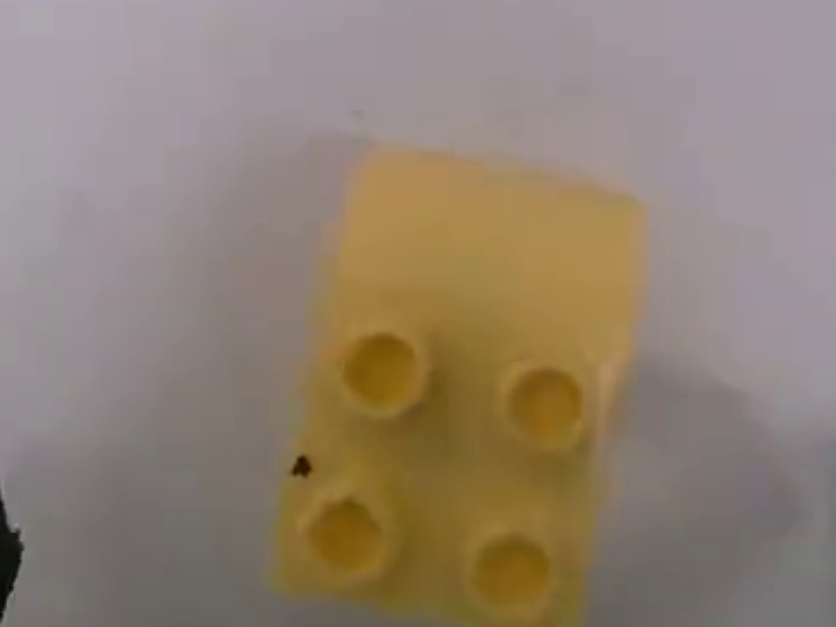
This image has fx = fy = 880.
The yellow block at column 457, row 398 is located 0.014 m from the end effector's fingertips.
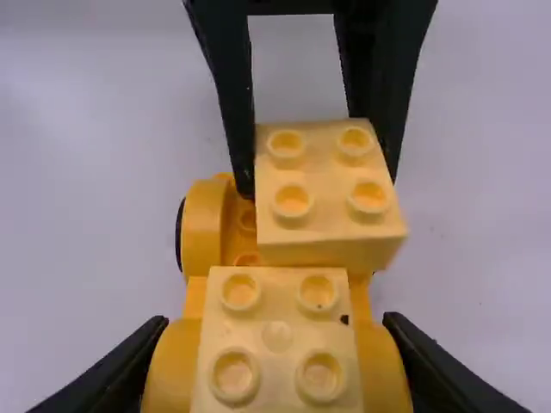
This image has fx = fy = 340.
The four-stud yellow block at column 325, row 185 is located 0.044 m from the end effector's fingertips.
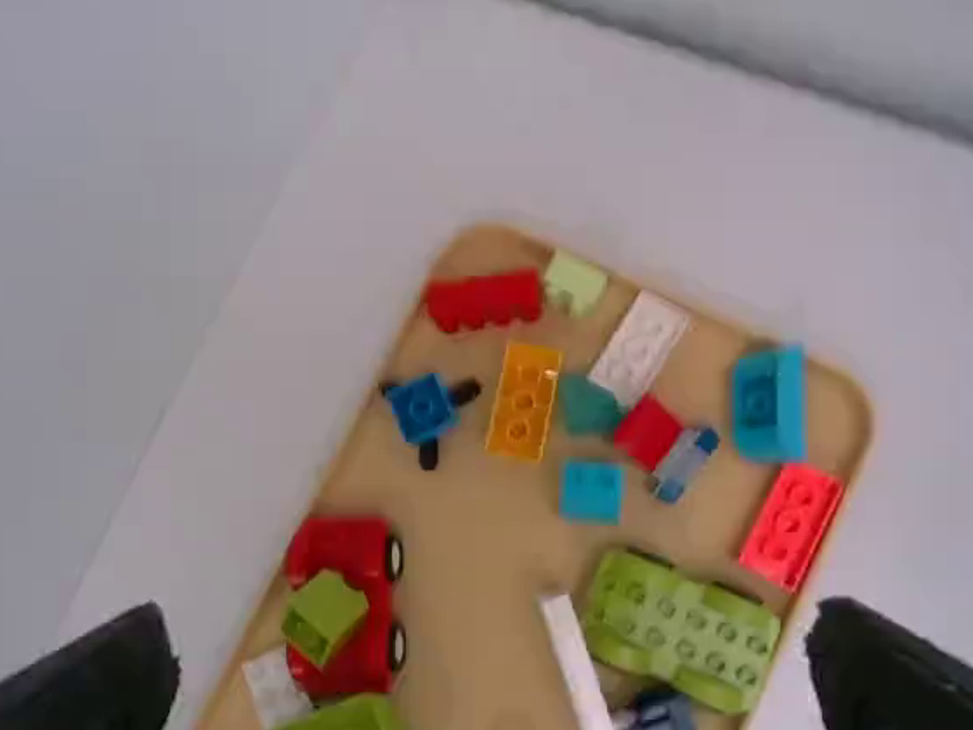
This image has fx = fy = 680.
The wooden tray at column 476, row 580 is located 0.304 m from the end effector's fingertips.
